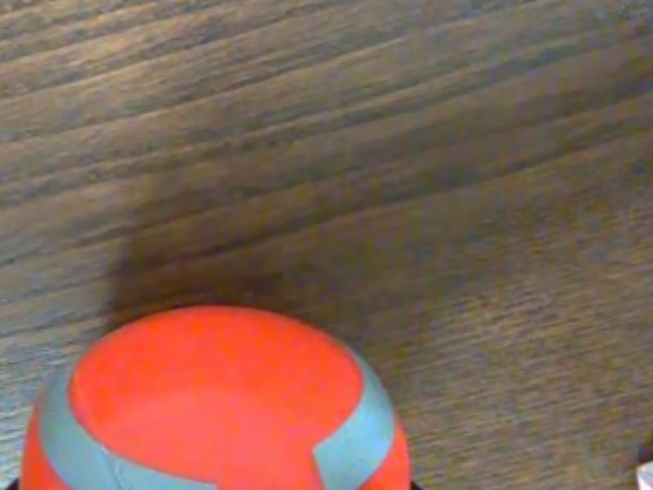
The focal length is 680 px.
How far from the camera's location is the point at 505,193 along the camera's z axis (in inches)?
4.85

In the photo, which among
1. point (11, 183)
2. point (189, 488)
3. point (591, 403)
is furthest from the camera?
point (591, 403)

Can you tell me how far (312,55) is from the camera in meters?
0.112

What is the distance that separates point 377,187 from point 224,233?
0.089 ft

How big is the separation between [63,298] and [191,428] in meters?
0.053

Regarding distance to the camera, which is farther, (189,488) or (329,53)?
(329,53)

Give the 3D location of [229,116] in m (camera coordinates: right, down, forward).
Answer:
(-0.016, -0.021, 0.112)

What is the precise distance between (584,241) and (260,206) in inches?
2.27

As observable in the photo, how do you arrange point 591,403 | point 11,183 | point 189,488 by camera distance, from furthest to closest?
point 591,403 → point 11,183 → point 189,488

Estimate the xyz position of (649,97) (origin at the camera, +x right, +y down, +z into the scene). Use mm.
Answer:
(53, -25, 124)

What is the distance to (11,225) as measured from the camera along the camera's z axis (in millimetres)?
109

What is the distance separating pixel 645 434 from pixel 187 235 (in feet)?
0.311

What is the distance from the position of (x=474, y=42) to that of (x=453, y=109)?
0.011 meters

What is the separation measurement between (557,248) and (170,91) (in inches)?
2.86

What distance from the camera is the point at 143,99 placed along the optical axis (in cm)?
10.9

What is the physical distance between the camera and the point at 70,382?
7.7cm

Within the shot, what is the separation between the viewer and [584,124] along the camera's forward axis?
0.123 metres

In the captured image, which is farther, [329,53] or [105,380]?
[329,53]

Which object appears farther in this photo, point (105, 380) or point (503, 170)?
point (503, 170)

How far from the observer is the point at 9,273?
0.362 ft

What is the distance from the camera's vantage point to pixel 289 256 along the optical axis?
0.119 m

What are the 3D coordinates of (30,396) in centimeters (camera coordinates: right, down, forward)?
(-5.4, 2.7, 11.6)

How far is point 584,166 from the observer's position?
12.5cm
